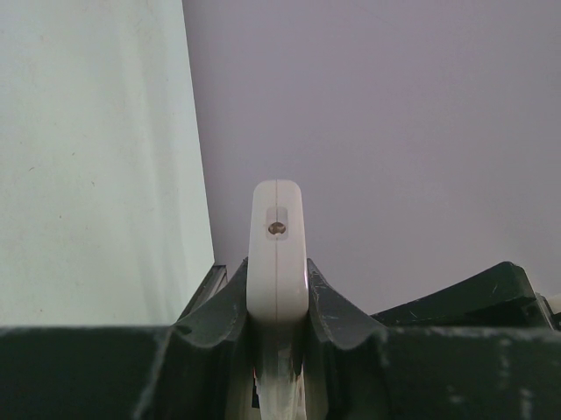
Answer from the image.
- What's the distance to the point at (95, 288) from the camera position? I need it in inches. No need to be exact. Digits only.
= 12
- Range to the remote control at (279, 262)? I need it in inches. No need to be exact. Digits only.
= 4
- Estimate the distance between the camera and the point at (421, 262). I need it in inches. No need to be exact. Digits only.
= 30
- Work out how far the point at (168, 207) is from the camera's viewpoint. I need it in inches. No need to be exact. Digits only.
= 19
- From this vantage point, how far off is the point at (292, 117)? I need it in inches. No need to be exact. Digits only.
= 28
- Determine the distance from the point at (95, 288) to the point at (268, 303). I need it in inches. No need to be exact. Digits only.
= 10
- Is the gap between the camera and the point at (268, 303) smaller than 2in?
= Nope
